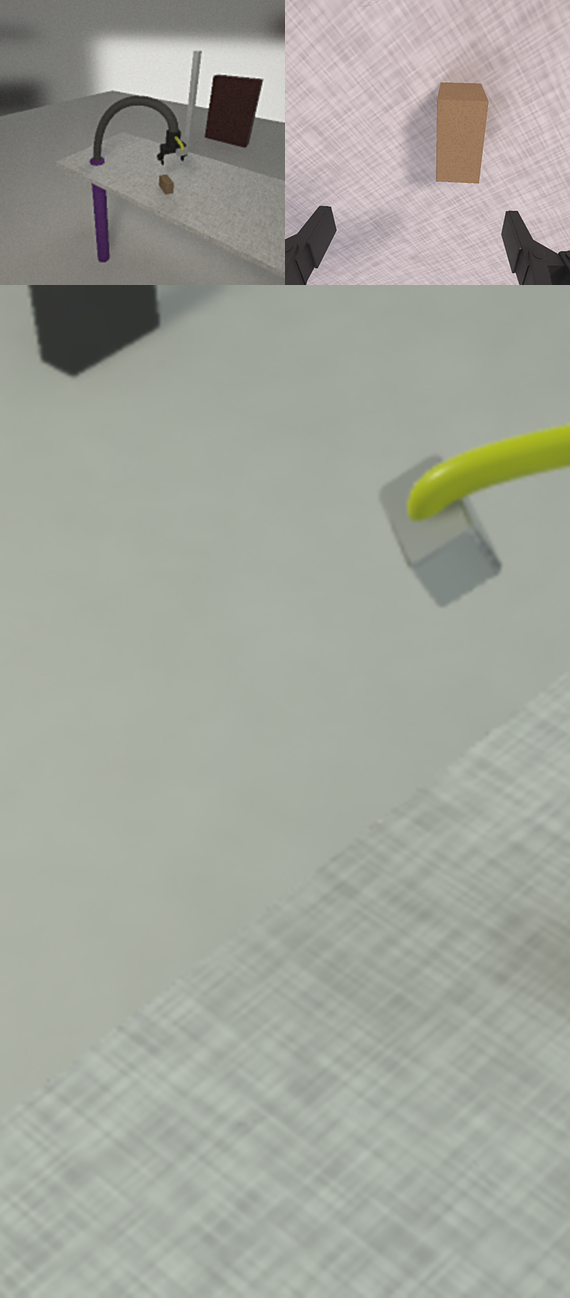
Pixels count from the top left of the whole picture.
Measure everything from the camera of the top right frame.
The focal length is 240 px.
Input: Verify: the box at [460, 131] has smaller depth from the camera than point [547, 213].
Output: Yes
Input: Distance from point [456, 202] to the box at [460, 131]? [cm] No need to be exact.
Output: Roughly 15 cm.
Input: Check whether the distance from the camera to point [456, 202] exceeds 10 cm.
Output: Yes
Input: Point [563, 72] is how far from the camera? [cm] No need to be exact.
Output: I'd estimate 24 cm.
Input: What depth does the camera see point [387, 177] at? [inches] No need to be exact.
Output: Estimated at 13 in.
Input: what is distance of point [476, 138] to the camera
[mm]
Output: 211 mm or so.
